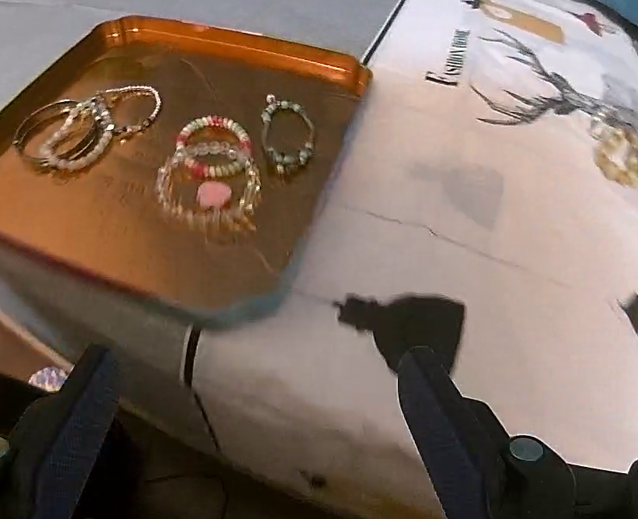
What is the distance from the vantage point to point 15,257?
24.3cm

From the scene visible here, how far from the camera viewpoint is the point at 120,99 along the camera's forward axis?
1.078ft

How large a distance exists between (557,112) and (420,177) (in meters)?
0.177

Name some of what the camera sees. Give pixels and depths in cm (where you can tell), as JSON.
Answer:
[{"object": "dark green beaded bracelet", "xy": [288, 135]}, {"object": "pink charm", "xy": [213, 195], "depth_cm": 27.2}, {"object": "cloth", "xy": [528, 256], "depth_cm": 27.1}]

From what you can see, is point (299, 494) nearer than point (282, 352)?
No

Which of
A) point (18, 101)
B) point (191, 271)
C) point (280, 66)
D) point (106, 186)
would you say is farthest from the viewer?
point (280, 66)

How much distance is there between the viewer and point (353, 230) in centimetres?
27.0

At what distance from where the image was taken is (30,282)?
24.8 cm

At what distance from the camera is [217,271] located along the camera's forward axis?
0.246 meters

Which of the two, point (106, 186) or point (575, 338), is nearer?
point (575, 338)

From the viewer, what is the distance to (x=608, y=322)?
0.810ft

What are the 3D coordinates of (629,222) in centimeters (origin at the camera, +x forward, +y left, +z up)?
(29.9, -23.0, 2.1)

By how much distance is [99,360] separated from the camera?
0.097 metres

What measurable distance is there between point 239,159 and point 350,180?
7.0 centimetres

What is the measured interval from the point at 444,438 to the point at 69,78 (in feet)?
1.287

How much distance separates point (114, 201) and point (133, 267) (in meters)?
0.052

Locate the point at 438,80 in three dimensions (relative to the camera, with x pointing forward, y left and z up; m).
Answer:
(0.376, -0.104, 0.148)

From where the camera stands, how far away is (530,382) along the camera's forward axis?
0.223 metres
